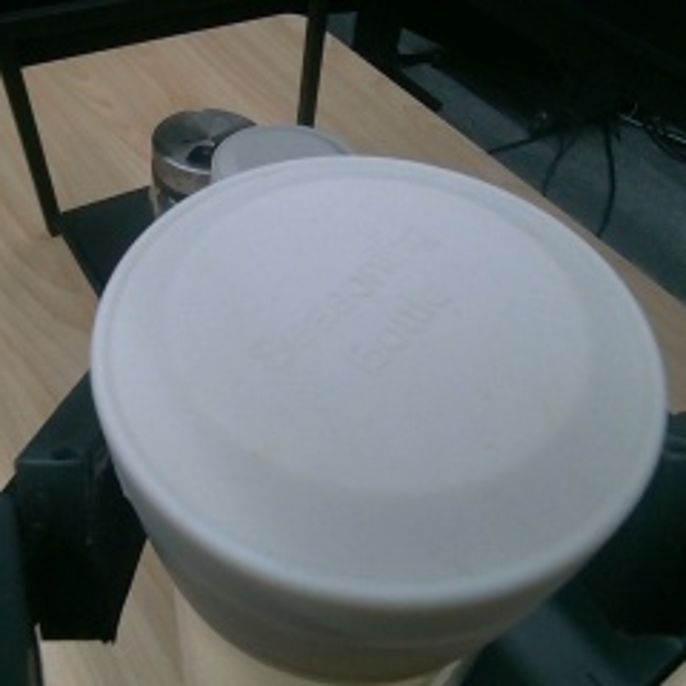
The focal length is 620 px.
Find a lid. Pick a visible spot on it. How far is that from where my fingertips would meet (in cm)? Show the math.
Where the fingertips would meet: at (330, 380), depth ≈ 11.2 cm
Lid: at (378, 387), depth ≈ 6.7 cm
Ahead = object depth − fingertip depth = 6.7 − 11.2 = -4.5 cm
Right of the fingertips ≈ 0.2 cm
Down from the fingertips ≈ -0.2 cm
Total distance = √(ahead² + right² + down²) = √((-4.5)² + 0.2² + (-0.2)²) = 4.5 cm
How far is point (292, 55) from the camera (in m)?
0.58
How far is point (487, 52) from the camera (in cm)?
178.0
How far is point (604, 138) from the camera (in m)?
1.76
